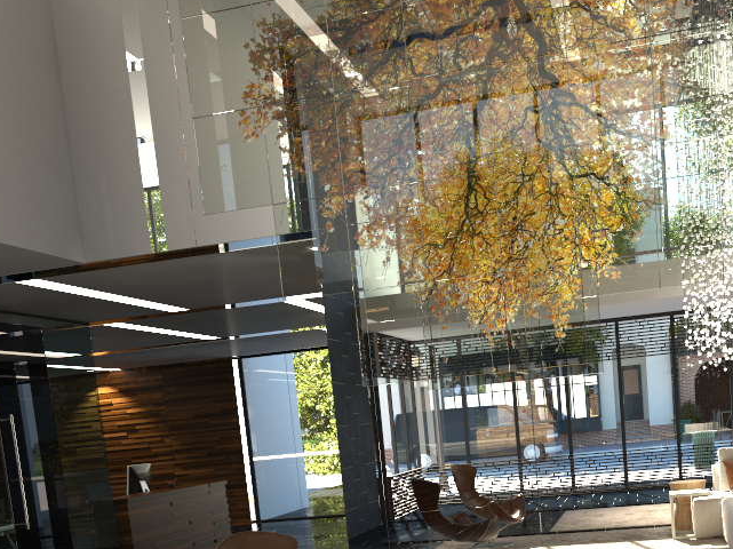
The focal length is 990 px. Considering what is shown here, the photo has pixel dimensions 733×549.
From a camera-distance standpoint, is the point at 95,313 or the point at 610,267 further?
the point at 95,313

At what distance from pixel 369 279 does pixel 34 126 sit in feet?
9.26

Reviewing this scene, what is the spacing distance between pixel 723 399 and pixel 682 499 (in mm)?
695

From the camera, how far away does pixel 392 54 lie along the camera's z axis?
626cm

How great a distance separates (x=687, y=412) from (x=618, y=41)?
2.26 m

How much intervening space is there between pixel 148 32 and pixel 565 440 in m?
4.08

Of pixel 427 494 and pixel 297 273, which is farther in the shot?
pixel 427 494

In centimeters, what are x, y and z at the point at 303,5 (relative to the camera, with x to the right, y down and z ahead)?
(-35, -149, 645)

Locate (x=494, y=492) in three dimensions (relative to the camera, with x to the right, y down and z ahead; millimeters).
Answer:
(880, 1458, 6689)

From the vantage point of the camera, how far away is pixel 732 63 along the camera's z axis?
225 inches

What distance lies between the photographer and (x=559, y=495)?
656cm

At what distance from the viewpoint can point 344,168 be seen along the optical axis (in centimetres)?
627

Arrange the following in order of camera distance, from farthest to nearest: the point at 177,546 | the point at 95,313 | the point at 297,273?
1. the point at 177,546
2. the point at 95,313
3. the point at 297,273

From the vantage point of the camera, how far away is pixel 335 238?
20.5 feet

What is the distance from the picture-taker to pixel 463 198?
6.05m

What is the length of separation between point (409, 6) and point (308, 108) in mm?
799

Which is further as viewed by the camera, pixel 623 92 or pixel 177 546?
pixel 177 546

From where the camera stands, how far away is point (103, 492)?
10577 millimetres

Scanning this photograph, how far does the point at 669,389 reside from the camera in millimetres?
6455

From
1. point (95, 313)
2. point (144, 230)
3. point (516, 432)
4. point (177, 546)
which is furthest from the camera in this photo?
point (177, 546)

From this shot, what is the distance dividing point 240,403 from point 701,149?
12.2m

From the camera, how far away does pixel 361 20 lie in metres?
6.34

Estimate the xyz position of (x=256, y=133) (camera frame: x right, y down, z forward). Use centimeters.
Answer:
(-65, -80, 645)
